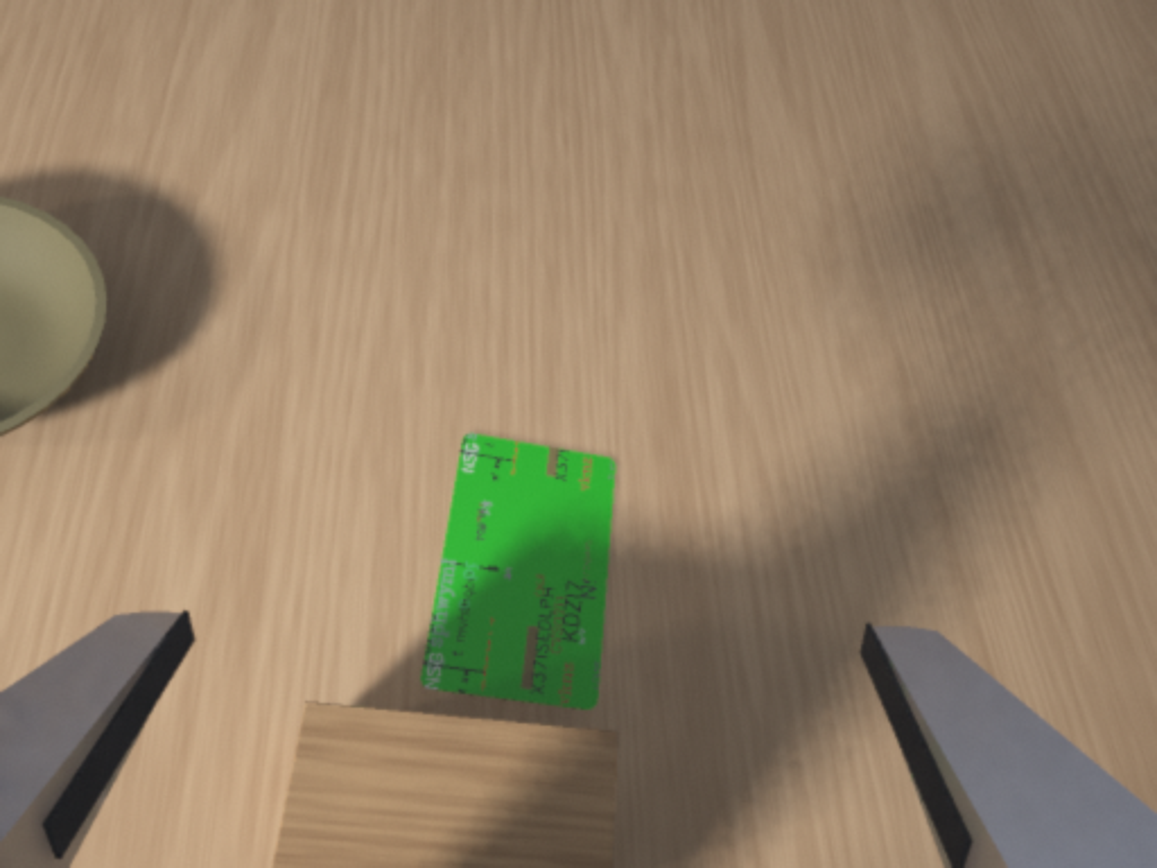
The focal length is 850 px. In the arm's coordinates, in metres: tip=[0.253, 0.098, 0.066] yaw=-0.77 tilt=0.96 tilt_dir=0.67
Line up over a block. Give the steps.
Block: pixel (446, 792)
Where the gripper would land if lowered straight down: (460, 741)
Offset right in the image ≈ -0.002 m
Offset up in the image ≈ -0.011 m
Image right, in the arm's axes = (cos(yaw), sin(yaw)) = (cos(-0.77), sin(-0.77)) = (0.718, -0.696)
Image up, in the arm's axes = (-sin(yaw), cos(yaw)) = (0.696, 0.718)
Move = offset right · image right + offset up · image up = -0.002 · (0.718, -0.696) + (-0.011) · (0.696, 0.718) = (-0.009, -0.007) m
New position = tip + move = (0.253, 0.098) + (-0.009, -0.007) = (0.244, 0.091) m
Length of the move = √((-0.009)² + (-0.007)²) = 0.011 m
Already lined up (within 0.02 m)? 0.011 < 0.02, so yes
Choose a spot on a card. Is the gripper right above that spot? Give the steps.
Card: pixel (523, 575)
Where the gripper would land if lowered straight down: (460, 741)
Offset right in the image ≈ 0.020 m
Offset up in the image ≈ 0.058 m
Image right, in the arm's axes = (cos(yaw), sin(yaw)) = (cos(-0.77), sin(-0.77)) = (0.718, -0.696)
Image up, in the arm's axes = (-sin(yaw), cos(yaw)) = (0.696, 0.718)
Move = offset right · image right + offset up · image up = 0.020 · (0.718, -0.696) + 0.058 · (0.696, 0.718) = (0.055, 0.028) m
New position = tip + move = (0.253, 0.098) + (0.055, 0.028) = (0.308, 0.126) m
Length of the move = √(0.055² + 0.028²) = 0.062 m
Lined up (within 0.02 m)? 0.062 ≥ 0.02, so no
